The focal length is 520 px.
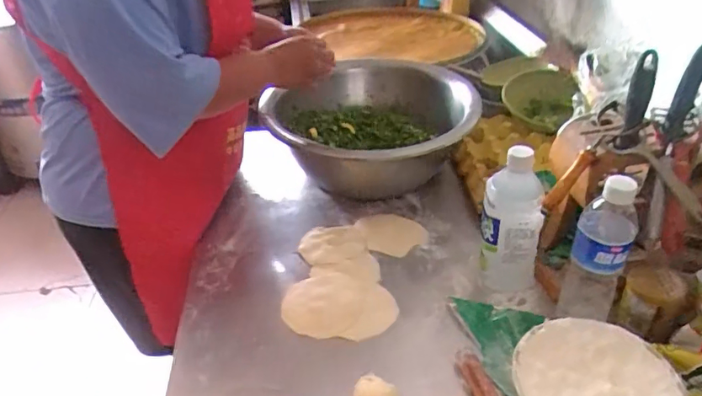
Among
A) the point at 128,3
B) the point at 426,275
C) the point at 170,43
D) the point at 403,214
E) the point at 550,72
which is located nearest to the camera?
the point at 128,3

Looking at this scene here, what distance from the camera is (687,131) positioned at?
0.633 metres

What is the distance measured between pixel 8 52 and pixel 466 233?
2.136 m

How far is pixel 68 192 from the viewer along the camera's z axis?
86.9 centimetres

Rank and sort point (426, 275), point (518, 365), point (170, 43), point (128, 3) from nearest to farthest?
point (518, 365) → point (128, 3) → point (170, 43) → point (426, 275)

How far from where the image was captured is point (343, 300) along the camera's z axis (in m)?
0.769

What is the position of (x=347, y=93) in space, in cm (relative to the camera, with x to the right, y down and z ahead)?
(-0.8, -22.6, 113.0)

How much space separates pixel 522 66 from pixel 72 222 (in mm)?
950

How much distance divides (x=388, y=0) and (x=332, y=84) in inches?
47.10

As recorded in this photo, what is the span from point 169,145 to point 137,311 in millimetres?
398

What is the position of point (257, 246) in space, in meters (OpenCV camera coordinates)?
(-0.160, 0.083, 0.894)

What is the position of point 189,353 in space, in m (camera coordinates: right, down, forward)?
(-0.219, 0.211, 0.707)

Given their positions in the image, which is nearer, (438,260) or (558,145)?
(558,145)

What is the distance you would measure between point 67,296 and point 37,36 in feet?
5.298

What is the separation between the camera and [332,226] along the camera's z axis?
3.008 ft

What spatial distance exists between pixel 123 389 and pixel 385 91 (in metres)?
1.668

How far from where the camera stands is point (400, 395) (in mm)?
651

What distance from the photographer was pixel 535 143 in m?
1.062

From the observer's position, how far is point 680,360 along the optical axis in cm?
60.6

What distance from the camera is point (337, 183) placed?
971 mm

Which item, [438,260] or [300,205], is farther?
[300,205]

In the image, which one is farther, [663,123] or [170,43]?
[170,43]

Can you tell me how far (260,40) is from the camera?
1.030m
